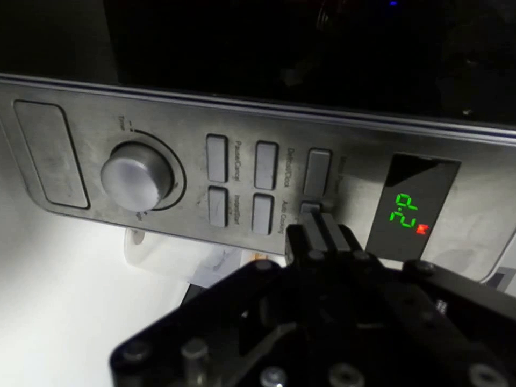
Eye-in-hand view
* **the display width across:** 2.4 cm
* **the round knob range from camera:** 17.4 cm
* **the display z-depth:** 15.9 cm
